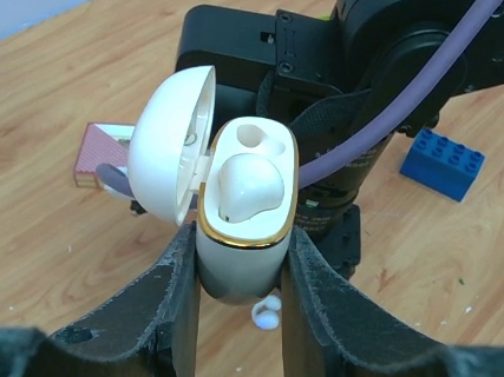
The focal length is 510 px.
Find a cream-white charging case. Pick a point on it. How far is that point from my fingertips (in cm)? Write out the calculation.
Where the fingertips would meet: at (244, 236), depth ≈ 14.9 cm
Cream-white charging case: at (237, 172), depth ≈ 11.4 cm
Forward = object depth − fingertip depth = 11.4 − 14.9 = -3.5 cm
Right of the fingertips ≈ -0.1 cm
Down from the fingertips ≈ -1.8 cm
Straight-line distance = √(forward² + right² + down²) = √((-3.5)² + (-0.1)² + (-1.8)²) = 3.9 cm
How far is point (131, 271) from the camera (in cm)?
42.4
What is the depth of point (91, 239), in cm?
44.0
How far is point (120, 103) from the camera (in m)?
0.55
